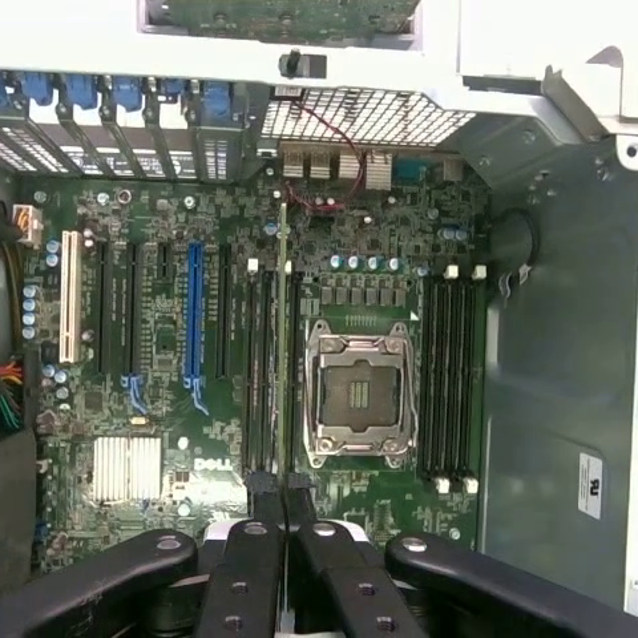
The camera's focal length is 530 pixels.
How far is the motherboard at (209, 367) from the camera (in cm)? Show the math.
Real size ≈ 30.7 cm
Edge pixels: (41, 374), (482, 357)
Apparent size = √((482 − 41)² + (374 − 357)²) = 441 px
Depth = focal length × real size / apparent size = 530 × 30.7 / 441 = 36.9 cm
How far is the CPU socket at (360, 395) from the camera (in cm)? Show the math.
Real size ≈ 8.4 cm
Edge pixels: (360, 335), (360, 455)
Apparent size = 455 − 335 = 120 px
Depth = focal length × real size / apparent size = 530 × 8.4 / 120 = 37.1 cm
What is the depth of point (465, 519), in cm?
37.7
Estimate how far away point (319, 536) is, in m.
0.106
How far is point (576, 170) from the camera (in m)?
0.269
